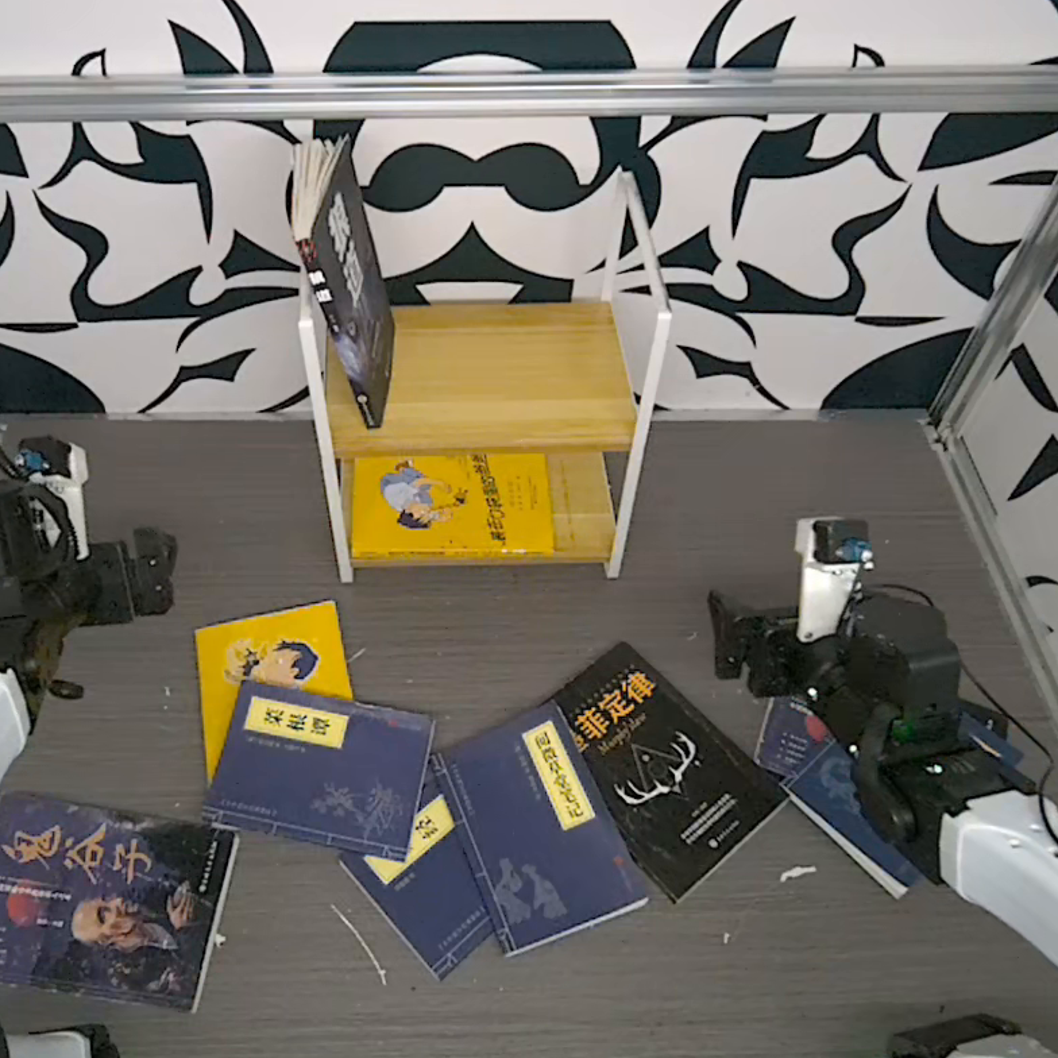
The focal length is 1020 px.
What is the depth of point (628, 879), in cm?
86.6
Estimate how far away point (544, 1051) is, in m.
0.798
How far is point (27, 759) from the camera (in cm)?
60.0
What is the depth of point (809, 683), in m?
0.751
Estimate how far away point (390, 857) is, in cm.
88.3
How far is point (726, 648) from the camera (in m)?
0.792
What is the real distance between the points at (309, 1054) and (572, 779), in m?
0.310
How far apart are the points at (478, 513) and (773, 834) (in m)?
0.425
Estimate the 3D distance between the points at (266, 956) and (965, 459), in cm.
101.5
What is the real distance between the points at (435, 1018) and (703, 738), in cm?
34.8
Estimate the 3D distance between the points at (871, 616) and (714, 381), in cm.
63.3
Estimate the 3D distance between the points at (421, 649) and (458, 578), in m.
0.097
